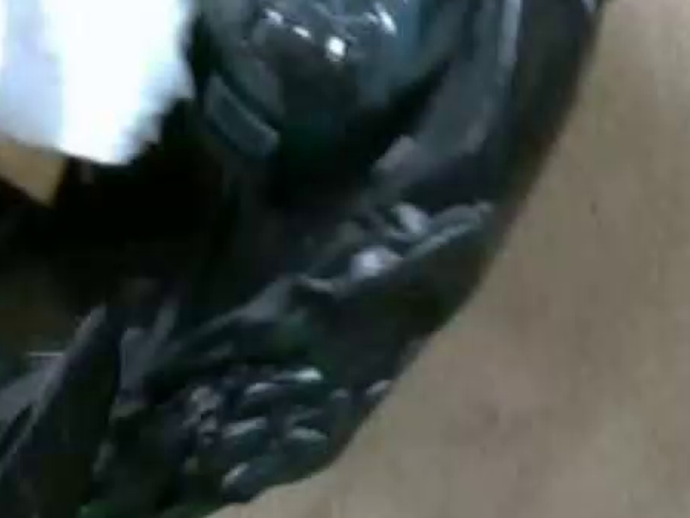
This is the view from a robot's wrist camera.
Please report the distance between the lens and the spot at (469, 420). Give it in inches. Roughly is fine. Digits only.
15
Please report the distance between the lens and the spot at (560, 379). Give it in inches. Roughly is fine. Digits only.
14
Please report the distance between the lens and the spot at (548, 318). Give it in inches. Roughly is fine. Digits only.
15
